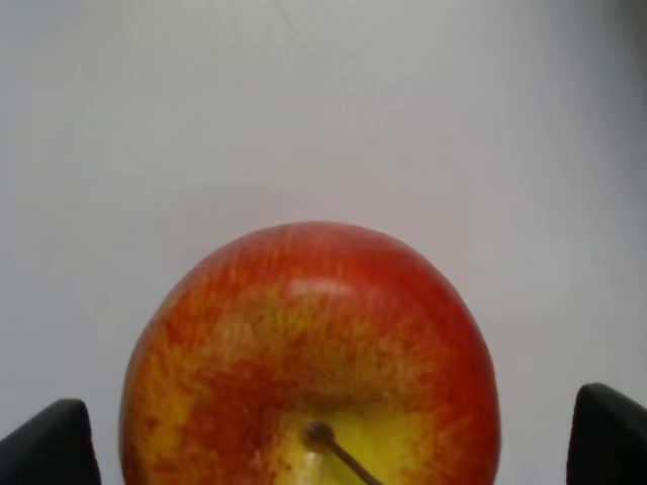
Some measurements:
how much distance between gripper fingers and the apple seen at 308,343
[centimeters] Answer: 1.9
